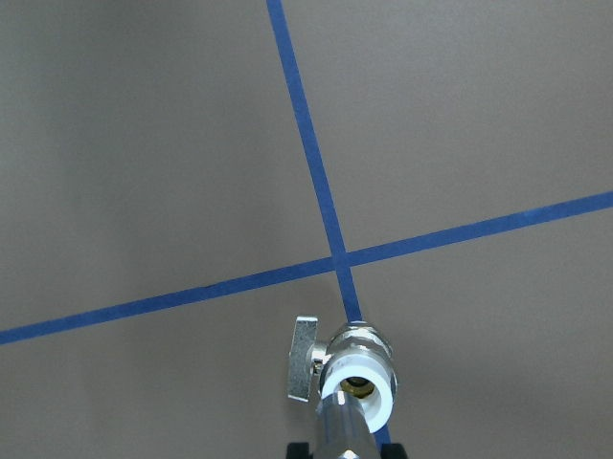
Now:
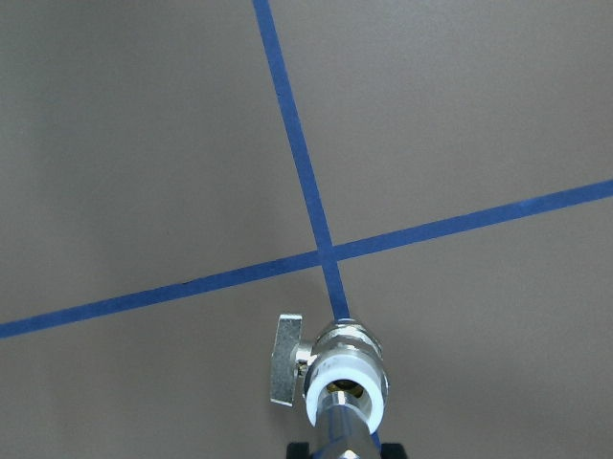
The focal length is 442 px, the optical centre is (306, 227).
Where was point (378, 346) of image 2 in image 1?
[389, 347]
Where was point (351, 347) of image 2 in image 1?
[362, 347]
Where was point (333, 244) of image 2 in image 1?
[347, 251]
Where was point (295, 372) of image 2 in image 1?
[311, 370]
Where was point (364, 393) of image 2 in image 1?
[375, 390]
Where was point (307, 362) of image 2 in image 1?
[322, 361]
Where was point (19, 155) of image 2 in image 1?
[55, 166]
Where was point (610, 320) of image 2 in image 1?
[610, 325]
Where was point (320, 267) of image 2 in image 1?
[334, 272]
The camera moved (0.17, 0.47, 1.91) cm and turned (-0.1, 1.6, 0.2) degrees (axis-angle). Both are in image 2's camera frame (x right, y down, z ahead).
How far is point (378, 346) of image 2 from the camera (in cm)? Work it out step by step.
Same point in image 1: (389, 347)
Lens distortion: small
Without the rotation = (389, 347) rotated by (0.1, -1.6, -0.2) degrees = (377, 345)
Parallax in x = 377 − 378 = -1 px, too small to triangulate
Estimated depth ≈ 27.0 cm
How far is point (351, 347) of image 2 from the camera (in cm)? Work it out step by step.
Same point in image 1: (362, 347)
Lens distortion: small
Without the rotation = (362, 347) rotated by (0.1, -1.6, -0.2) degrees = (350, 346)
Parallax in x = 350 − 351 = -1 px, too small to triangulate
Estimated depth ≈ 22.2 cm
